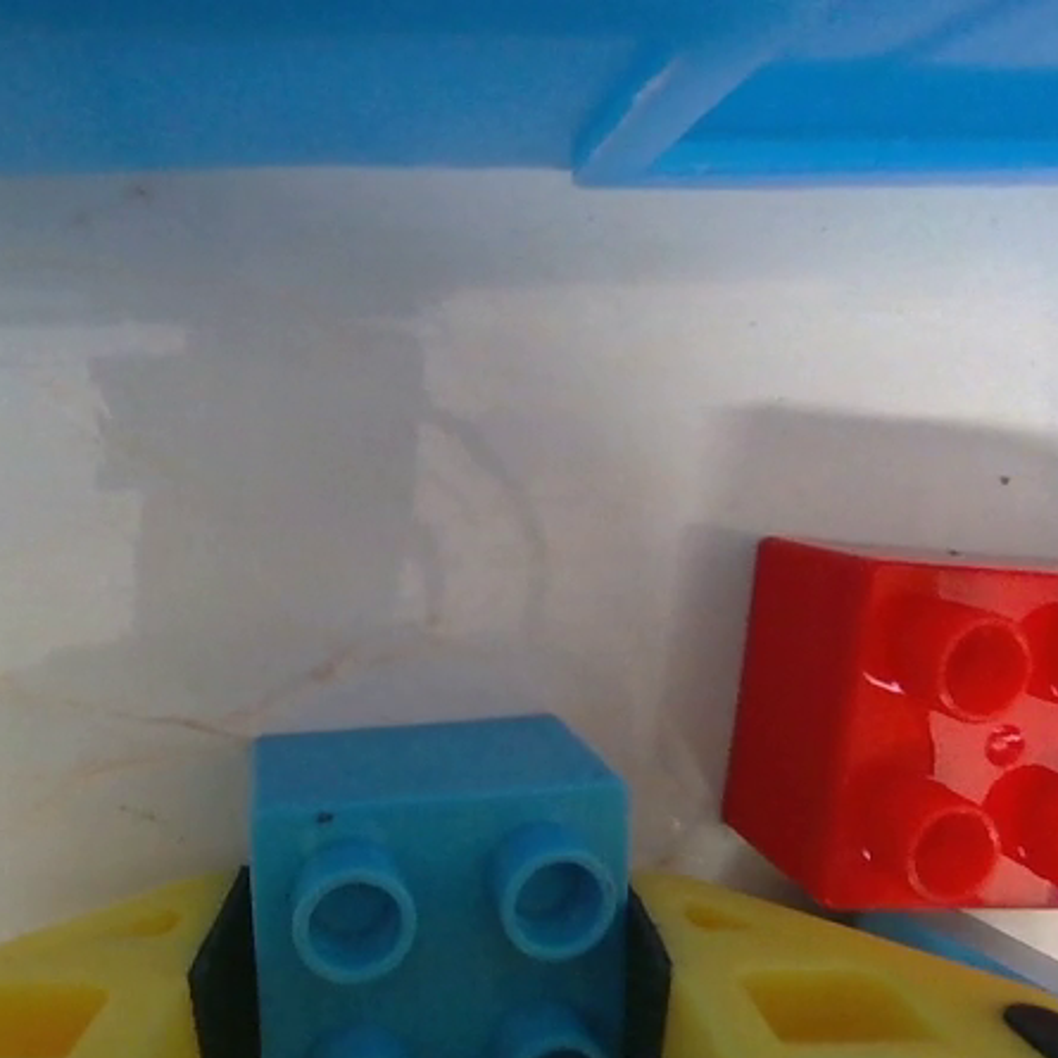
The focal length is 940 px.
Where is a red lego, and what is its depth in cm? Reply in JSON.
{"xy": [954, 735], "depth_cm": 8.2}
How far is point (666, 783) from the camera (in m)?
0.099
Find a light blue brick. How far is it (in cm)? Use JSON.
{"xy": [438, 866], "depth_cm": 7.5}
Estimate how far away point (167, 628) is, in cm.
8.8
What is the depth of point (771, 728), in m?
0.091
